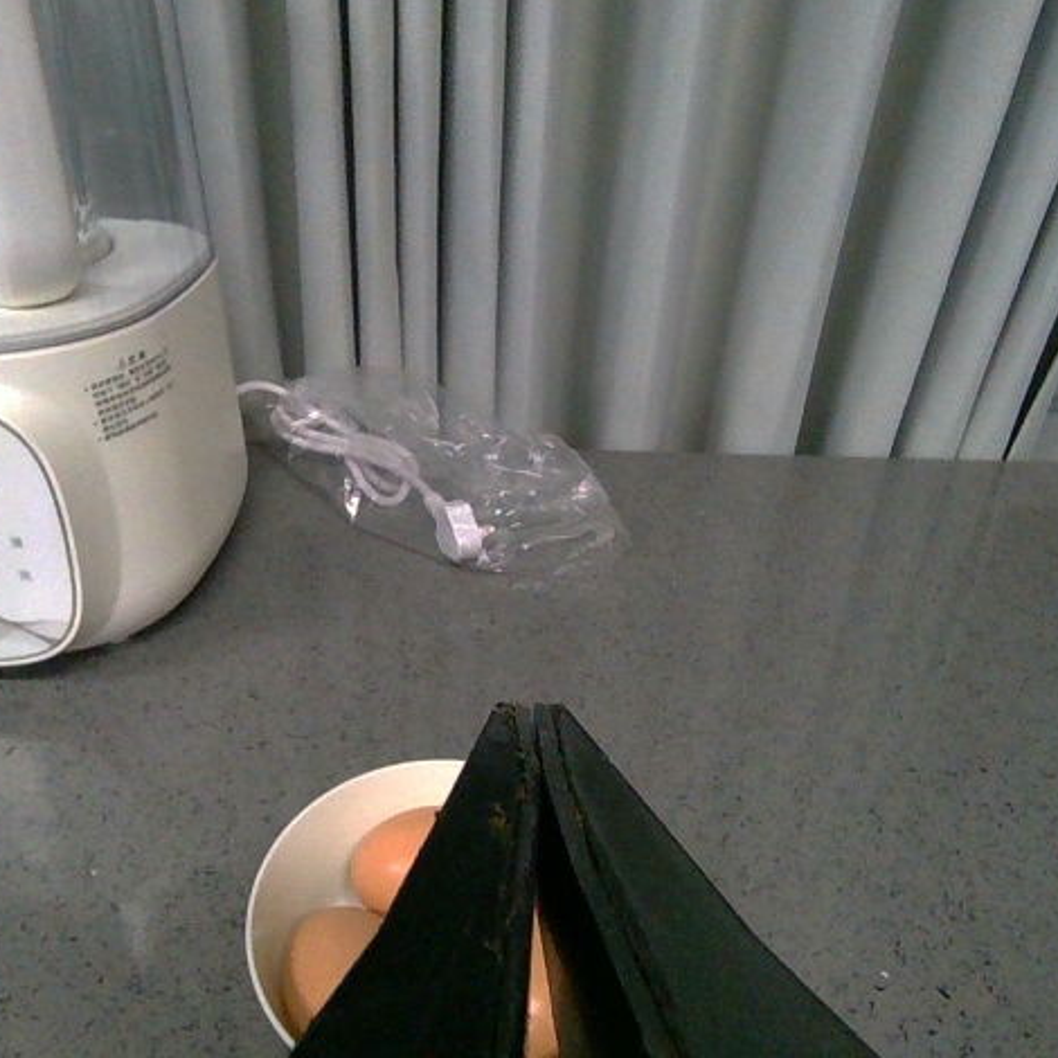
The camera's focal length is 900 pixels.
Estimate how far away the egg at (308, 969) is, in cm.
25.4
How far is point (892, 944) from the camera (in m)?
0.31
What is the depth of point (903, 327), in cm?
59.5
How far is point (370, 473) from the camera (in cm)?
55.9
